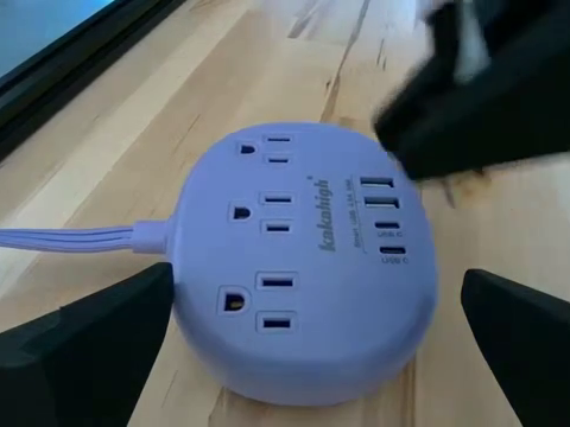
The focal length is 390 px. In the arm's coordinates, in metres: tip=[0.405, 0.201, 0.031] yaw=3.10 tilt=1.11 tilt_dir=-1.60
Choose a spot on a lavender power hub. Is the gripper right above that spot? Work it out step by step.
Lavender power hub: pixel (295, 255)
Where the gripper would land: (321, 284)
Gap right in the image ≈ -0.007 m
Gap up in the image ≈ 0.010 m
Image right, in the arm's axes = (cos(yaw), sin(yaw)) = (cos(3.10), sin(3.10)) = (-0.999, 0.042)
Image up, in the arm's axes = (-sin(yaw), cos(yaw)) = (-0.042, -0.999)
Move = gap right * image right + gap up * image up = -0.007 * (-0.999, 0.042) + 0.010 * (-0.042, -0.999) = (0.007, -0.010) m
Target = tip + move = (0.405, 0.201) + (0.007, -0.010) = (0.412, 0.191) m
Distance to move = sqrt(0.007^2 + (-0.010)^2) = 0.012 m
Lined up (within 0.02 m)? 0.012 < 0.02, so yes
